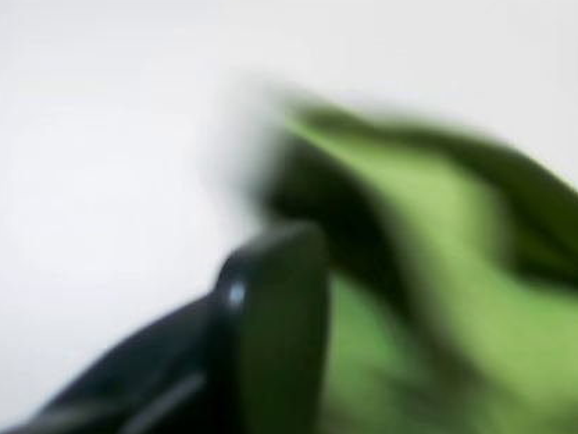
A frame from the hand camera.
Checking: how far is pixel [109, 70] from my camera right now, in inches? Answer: 9.8 inches
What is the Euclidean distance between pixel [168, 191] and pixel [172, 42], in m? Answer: 0.054 meters
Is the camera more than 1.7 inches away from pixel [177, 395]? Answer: yes
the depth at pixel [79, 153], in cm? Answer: 23.4 centimeters
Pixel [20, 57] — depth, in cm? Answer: 24.8 centimeters
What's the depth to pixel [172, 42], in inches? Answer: 10.2 inches
